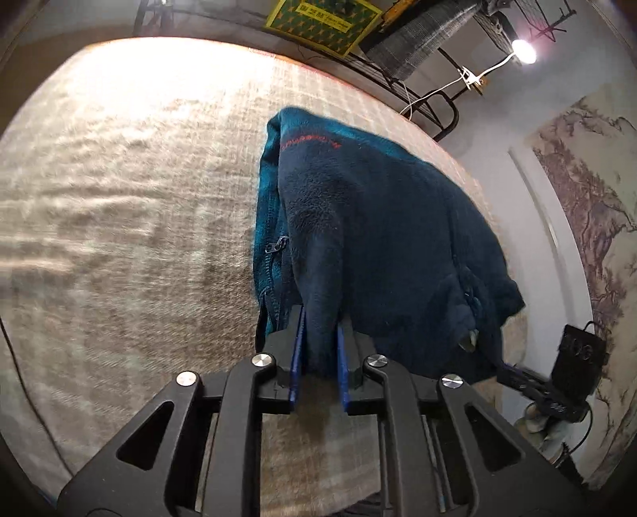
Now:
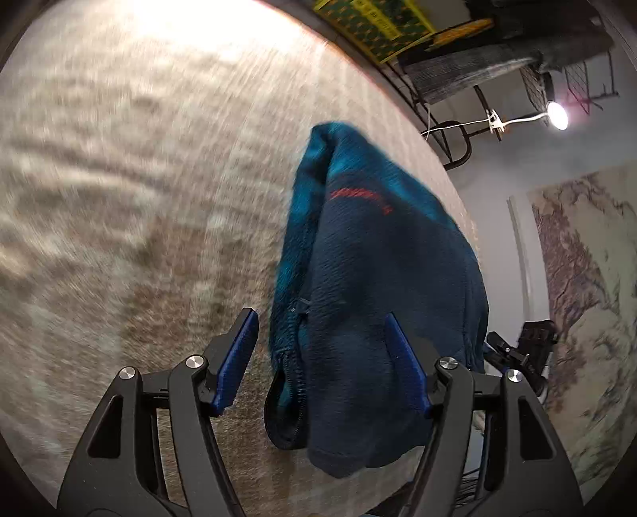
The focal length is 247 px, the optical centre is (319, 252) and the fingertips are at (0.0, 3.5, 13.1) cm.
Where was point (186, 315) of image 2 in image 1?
[187, 276]
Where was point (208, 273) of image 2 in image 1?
[200, 244]
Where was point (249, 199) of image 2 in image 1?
[224, 190]
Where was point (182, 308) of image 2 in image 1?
[183, 271]
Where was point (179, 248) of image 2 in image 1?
[177, 231]
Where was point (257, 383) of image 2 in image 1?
[249, 325]
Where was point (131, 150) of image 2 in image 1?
[133, 177]
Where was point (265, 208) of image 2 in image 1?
[238, 193]
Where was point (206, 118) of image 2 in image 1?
[182, 143]
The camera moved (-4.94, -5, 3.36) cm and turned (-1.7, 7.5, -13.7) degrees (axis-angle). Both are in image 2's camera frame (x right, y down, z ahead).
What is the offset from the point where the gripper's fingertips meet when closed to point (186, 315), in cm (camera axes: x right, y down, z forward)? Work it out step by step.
Same point in image 1: (187, 276)
Lens distortion: too large to triangulate
Depth by eye ~ 12.3 cm
Right of the camera ~ -7.6 cm
Down from the camera ~ 3.6 cm
From the fingertips = (right, down, depth) - fingertips = (-7.6, 3.6, 12.3) - (0.0, 3.5, 13.1) = (-7.6, 0.1, -0.8) cm
Between the fingers? no
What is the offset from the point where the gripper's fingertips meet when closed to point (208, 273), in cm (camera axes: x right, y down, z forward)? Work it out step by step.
Same point in image 1: (200, 244)
Lens distortion: too large to triangulate
Depth by eye ~ 13.8 cm
Right of the camera ~ -6.7 cm
Down from the camera ~ 1.2 cm
From the fingertips = (right, down, depth) - fingertips = (-6.7, 1.2, 13.8) - (0.0, 3.5, 13.1) = (-6.7, -2.3, 0.7) cm
Between the fingers? no
